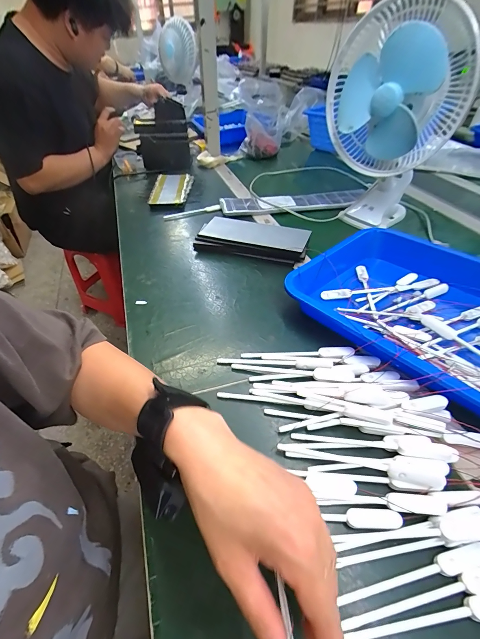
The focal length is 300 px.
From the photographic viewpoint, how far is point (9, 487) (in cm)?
18.6

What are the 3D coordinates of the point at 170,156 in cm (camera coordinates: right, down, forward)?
(-21.0, -46.3, 91.4)

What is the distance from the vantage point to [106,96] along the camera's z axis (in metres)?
1.297

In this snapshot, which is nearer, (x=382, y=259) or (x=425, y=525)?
(x=425, y=525)

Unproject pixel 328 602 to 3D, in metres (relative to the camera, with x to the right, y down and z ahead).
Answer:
(0.048, 0.157, 0.149)

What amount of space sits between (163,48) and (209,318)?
1565 millimetres

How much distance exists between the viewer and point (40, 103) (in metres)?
0.884

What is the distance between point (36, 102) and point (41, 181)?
199 millimetres

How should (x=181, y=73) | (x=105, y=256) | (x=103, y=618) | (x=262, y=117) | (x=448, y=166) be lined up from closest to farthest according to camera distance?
(x=103, y=618), (x=448, y=166), (x=262, y=117), (x=105, y=256), (x=181, y=73)

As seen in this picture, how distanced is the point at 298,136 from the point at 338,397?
3.662ft

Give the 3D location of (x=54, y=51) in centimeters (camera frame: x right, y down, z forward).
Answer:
(-56.1, -78.5, 94.7)

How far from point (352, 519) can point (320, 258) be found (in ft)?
1.174

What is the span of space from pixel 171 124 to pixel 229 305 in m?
0.711

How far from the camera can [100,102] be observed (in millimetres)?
1317

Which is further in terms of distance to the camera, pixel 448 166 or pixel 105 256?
pixel 105 256

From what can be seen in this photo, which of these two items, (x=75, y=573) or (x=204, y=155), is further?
(x=204, y=155)

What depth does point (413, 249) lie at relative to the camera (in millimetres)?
526

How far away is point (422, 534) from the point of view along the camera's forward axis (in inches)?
9.30

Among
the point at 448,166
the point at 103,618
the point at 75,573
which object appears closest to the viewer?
the point at 75,573

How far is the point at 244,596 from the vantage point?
0.158m

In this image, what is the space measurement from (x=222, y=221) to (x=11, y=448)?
1.728ft

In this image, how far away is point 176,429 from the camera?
20.3 centimetres

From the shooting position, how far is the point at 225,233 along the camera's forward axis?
585mm
